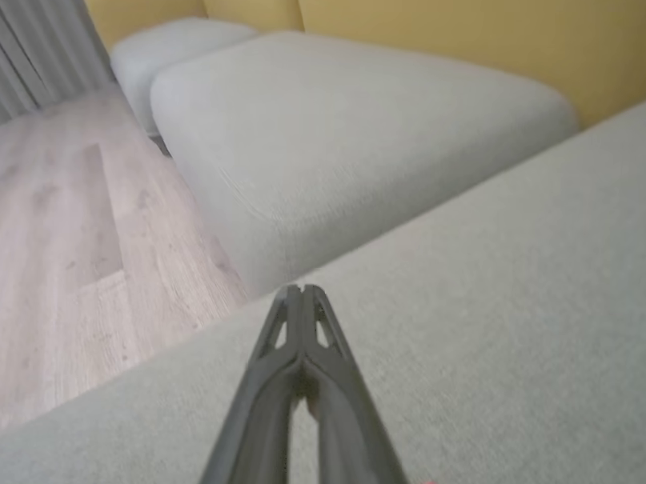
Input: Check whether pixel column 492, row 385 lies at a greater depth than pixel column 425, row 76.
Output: no
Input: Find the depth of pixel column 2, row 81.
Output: 103.4 inches
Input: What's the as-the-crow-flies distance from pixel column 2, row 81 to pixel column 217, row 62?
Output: 101.2 inches
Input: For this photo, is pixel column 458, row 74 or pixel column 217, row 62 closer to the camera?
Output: pixel column 458, row 74
